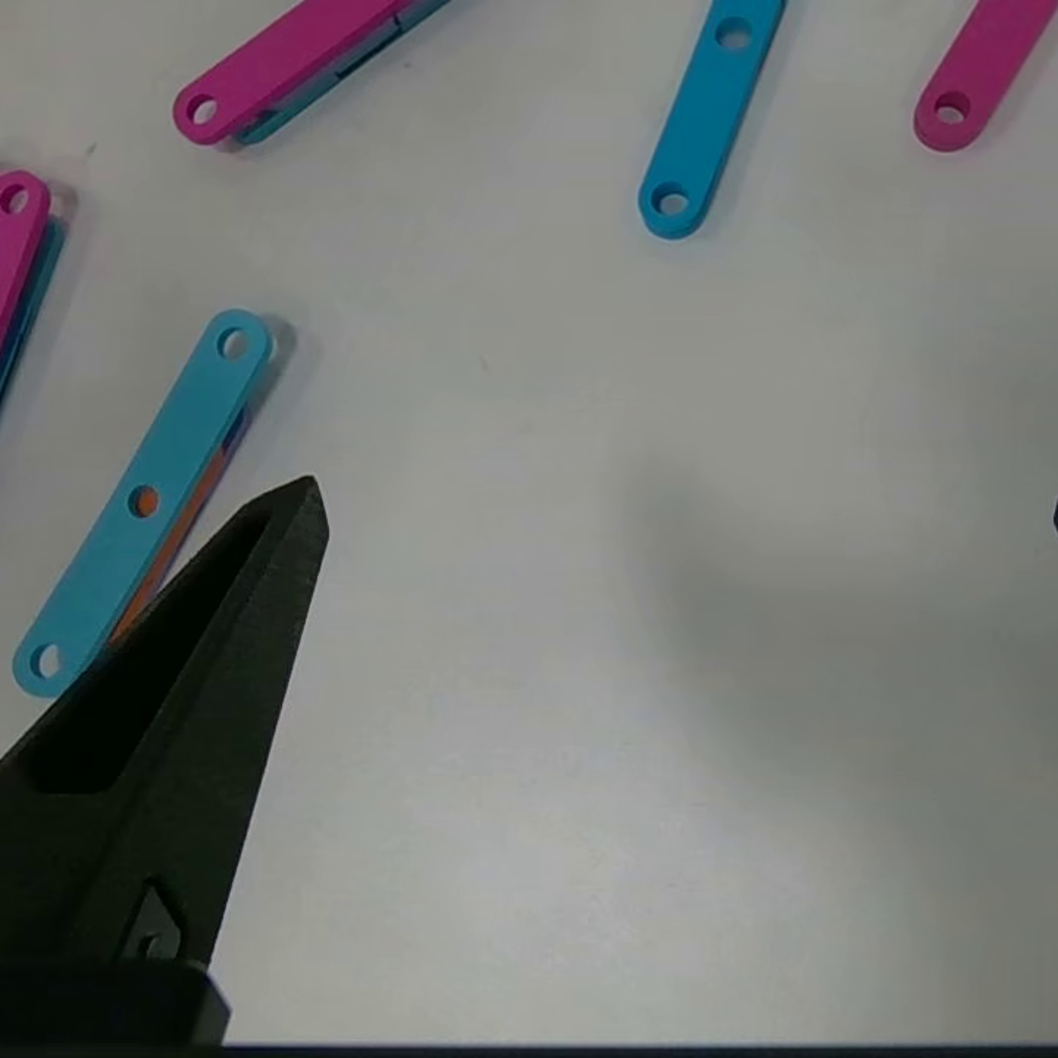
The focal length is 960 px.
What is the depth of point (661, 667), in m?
0.24
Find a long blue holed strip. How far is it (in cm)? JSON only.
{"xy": [177, 465], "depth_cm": 26.1}
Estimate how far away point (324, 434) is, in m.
0.27
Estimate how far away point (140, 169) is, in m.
0.29
